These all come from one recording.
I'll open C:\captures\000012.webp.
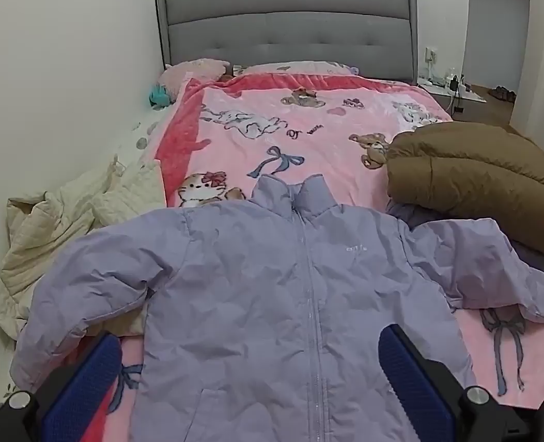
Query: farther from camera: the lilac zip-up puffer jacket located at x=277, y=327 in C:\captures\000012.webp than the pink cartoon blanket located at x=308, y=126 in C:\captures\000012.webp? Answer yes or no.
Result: no
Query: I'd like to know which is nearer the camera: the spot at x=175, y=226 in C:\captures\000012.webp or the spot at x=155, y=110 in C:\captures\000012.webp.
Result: the spot at x=175, y=226 in C:\captures\000012.webp
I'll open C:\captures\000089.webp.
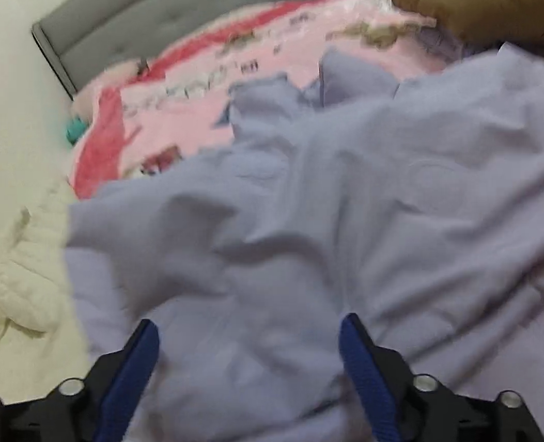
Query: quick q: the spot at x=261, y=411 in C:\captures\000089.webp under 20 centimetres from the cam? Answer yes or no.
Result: yes
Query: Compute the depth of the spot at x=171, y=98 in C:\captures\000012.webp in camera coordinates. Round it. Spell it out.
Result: one hundred forty-five centimetres
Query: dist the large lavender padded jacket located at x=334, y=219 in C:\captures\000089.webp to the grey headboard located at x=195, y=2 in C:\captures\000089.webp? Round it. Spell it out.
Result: one hundred fifty-seven centimetres
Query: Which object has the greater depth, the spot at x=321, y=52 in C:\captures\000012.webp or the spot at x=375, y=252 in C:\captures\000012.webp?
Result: the spot at x=321, y=52 in C:\captures\000012.webp
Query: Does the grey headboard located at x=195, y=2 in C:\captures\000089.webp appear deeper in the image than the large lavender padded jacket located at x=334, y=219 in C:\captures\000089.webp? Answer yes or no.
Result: yes
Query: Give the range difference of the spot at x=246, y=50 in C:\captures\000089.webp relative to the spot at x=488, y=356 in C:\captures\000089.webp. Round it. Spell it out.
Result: seventy centimetres
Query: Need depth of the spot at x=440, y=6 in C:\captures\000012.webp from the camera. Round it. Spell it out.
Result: one hundred fifty-four centimetres
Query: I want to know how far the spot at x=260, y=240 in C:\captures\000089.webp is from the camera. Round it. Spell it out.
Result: twelve centimetres
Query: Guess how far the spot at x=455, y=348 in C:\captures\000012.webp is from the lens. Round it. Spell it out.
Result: forty centimetres
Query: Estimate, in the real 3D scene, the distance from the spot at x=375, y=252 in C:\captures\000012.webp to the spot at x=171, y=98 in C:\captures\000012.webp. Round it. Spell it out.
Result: one hundred twenty-nine centimetres
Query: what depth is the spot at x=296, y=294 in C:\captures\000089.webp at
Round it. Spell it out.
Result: twelve centimetres
